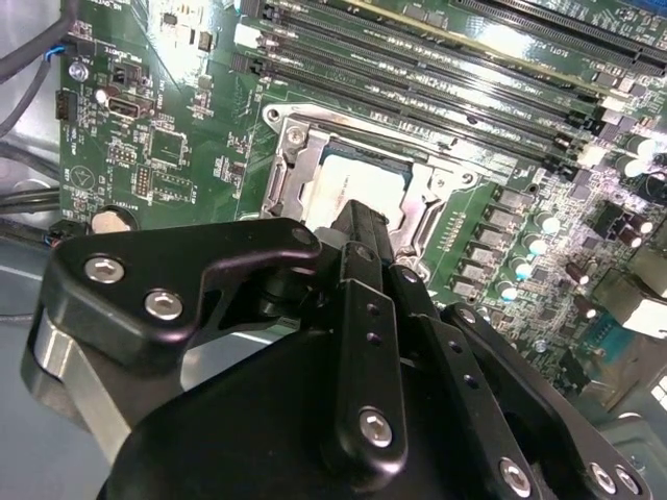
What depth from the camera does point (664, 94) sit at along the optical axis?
176mm

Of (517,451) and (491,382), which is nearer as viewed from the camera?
(517,451)

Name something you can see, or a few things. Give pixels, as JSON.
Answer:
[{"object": "cpu", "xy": [352, 192]}]

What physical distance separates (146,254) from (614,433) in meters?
0.23

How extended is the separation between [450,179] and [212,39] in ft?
0.40

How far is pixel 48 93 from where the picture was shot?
20.1cm

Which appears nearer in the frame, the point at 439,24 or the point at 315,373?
the point at 315,373

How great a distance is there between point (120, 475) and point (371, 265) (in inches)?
3.18

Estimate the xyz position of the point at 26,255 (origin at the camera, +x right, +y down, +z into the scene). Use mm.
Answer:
(-178, 5, 237)

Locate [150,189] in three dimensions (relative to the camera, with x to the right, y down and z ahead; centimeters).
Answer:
(-9.2, -3.0, 20.7)

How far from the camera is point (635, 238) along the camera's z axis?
19.3 cm

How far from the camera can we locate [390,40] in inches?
6.69

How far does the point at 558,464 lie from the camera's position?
0.08 metres

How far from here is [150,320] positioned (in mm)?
66

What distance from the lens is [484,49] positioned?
17.1 cm

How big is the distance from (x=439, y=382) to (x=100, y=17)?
19.6 centimetres

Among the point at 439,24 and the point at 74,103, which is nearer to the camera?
the point at 439,24

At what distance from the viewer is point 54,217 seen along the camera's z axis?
234mm
